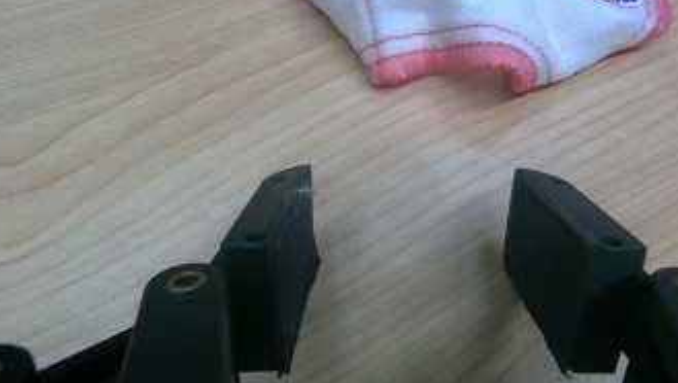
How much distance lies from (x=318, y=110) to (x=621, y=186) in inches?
3.37

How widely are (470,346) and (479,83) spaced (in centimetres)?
7.8

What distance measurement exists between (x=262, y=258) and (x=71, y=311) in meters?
0.064

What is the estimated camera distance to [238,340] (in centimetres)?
7.2

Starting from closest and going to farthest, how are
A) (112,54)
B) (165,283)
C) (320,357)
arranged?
(165,283) < (320,357) < (112,54)

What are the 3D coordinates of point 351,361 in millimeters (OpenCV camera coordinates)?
(3, 37, 96)

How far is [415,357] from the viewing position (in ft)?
0.315

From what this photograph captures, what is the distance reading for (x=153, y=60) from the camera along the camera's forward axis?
144mm

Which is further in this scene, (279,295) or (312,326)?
(312,326)

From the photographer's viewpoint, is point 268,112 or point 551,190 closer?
point 551,190

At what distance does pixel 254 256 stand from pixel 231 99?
7.7cm

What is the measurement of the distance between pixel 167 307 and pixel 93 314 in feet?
0.176

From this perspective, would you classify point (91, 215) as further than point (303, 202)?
Yes

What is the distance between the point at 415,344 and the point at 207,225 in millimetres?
58

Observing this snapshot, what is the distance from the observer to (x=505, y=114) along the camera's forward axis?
0.127 metres

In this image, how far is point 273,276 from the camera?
0.229 feet

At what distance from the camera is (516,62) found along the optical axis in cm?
11.4

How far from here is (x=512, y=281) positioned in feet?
0.336

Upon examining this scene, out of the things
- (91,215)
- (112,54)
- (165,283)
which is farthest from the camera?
(112,54)

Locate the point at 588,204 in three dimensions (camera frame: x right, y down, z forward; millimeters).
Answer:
(45, 2, 77)

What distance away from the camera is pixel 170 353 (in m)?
0.056

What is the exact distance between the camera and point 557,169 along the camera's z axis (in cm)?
11.7

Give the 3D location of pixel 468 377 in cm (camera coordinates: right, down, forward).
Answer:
(2.8, 4.0, 9.3)
